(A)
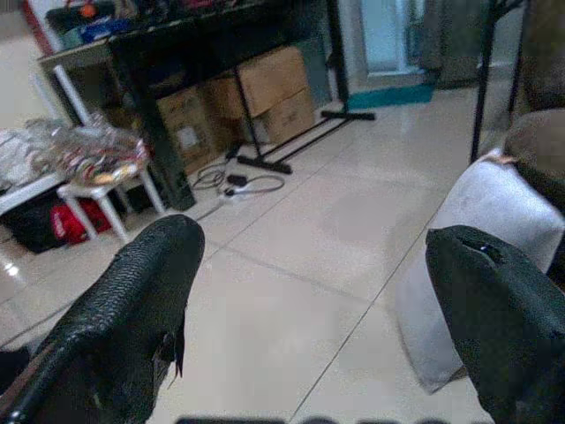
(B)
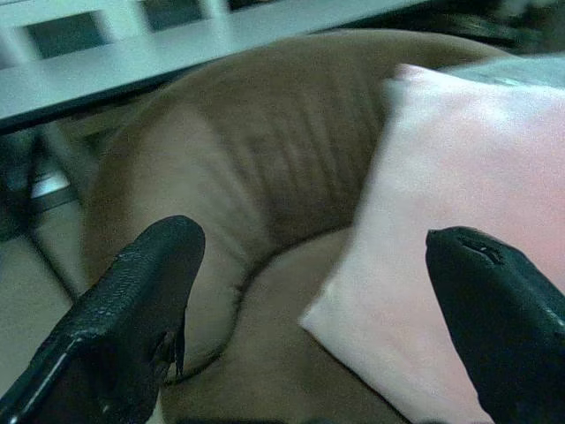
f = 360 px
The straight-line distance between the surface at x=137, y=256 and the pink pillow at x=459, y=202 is 0.34 meters.
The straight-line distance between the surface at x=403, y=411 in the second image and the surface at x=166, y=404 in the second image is 0.35 meters.
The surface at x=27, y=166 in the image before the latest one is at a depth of 1.40 meters.
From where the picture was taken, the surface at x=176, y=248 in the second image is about 0.08 meters away.
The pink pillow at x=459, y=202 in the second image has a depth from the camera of 0.35 meters.
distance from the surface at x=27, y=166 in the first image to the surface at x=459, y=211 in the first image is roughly 1.53 meters
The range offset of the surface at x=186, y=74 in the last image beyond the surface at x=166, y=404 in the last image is 0.13 meters.
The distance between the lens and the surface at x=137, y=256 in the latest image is 0.07 meters.
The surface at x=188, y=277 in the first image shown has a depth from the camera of 0.09 meters.
